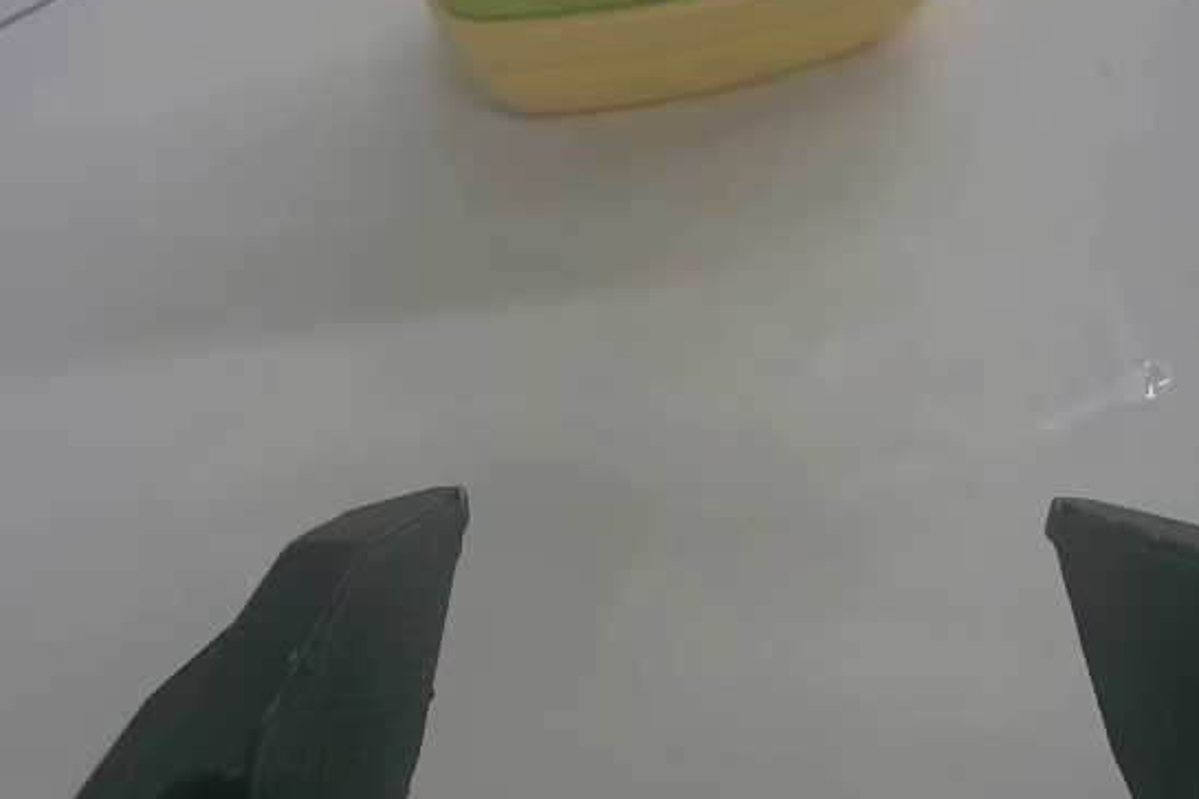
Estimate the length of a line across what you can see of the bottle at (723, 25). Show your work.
Physical span ≈ 12.3 cm
Edges: (441, 25), (896, 25)
Span in pixels = 896 - 441 = 455 px
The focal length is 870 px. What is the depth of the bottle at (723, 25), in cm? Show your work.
Distance from the camera = focal length * physical span / span in pixels = 870 * 12.3 / 455 = 23.5 cm
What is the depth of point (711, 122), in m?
0.261
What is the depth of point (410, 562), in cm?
8.3
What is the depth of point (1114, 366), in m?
0.218
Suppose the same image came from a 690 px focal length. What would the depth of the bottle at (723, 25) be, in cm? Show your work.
Distance from the camera = focal length * physical span / span in pixels = 690 * 12.3 / 455 = 18.7 cm
